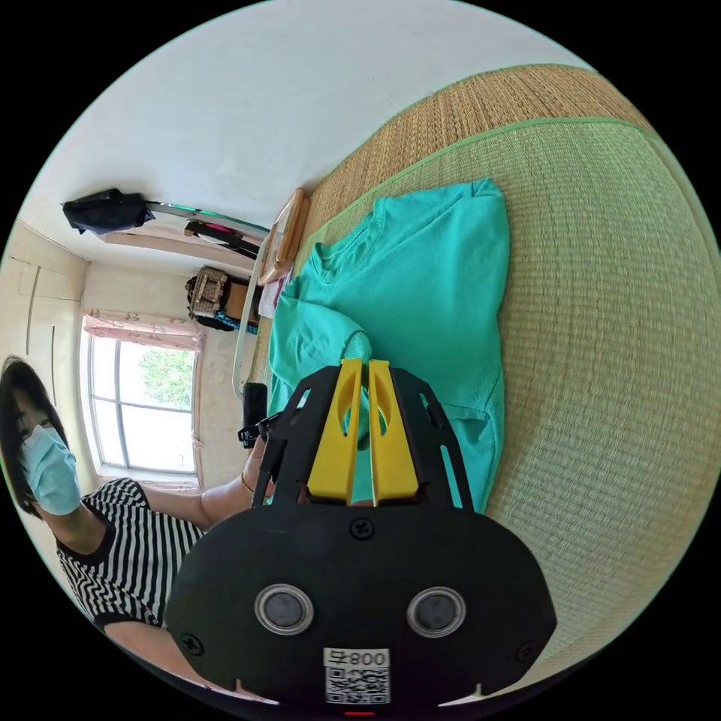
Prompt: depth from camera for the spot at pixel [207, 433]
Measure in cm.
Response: Measured from the camera, the spot at pixel [207, 433] is 272.2cm away.

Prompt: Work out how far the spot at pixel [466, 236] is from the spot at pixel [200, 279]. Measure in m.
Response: Going straight from the spot at pixel [466, 236] to the spot at pixel [200, 279] covers 2.609m.

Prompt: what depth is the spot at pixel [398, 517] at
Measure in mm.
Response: Relative to the camera, the spot at pixel [398, 517] sits at a depth of 46mm.

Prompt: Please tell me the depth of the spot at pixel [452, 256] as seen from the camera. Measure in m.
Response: Measured from the camera, the spot at pixel [452, 256] is 0.190m away.

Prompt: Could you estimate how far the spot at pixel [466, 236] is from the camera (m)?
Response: In this image, the depth of the spot at pixel [466, 236] is roughly 0.176m.

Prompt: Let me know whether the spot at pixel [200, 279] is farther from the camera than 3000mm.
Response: no

